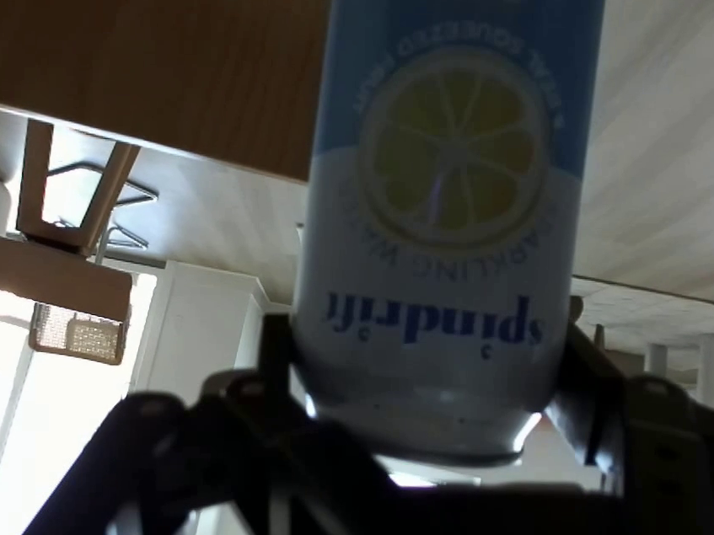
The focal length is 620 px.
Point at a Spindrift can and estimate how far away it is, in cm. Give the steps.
Location: (432, 290)
Edge pixels: (308, 192), (575, 223)
Span in pixels = sqrt((575 - 308)**2 + (223 - 192)**2) = 269 px
True span ~ 5.6 cm
Depth = focal length * true span / span in pixels = 620 * 5.6 / 269 = 12.9 cm
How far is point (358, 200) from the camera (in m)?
0.128
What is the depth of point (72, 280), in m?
1.555
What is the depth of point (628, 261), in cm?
269.1
